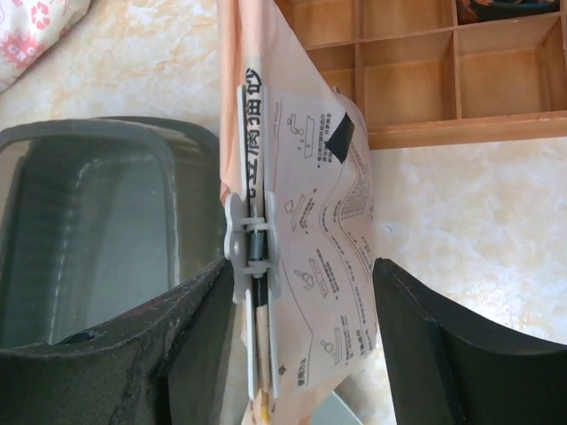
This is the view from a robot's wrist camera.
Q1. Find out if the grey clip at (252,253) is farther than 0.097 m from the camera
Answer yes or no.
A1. yes

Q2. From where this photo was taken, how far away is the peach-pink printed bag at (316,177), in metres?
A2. 0.232 m

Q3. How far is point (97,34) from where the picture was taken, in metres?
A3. 0.506 m

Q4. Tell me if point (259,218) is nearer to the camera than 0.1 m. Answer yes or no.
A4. no

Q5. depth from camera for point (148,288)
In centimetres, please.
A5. 42.7 cm

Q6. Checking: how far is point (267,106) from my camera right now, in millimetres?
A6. 172 mm

